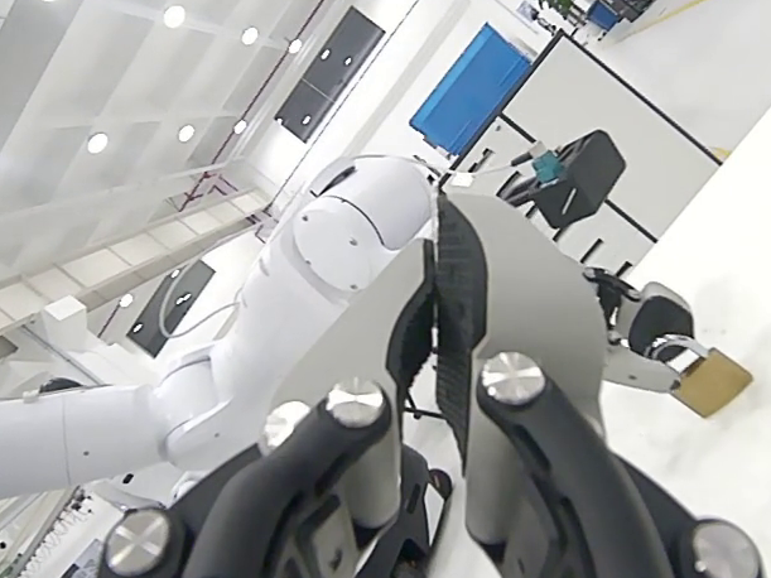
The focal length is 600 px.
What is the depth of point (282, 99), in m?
6.799
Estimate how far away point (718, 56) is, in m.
3.568
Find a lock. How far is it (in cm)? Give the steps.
Position in the image: (713, 379)
Edges: (654, 341), (732, 399)
Size in the image = √((732 - 654)² + (399 - 341)²) = 97 px
Real size ≈ 6.2 cm
Depth = focal length · real size / size in the image = 600 · 6.2 / 97 = 38.4 cm
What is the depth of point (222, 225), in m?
6.748
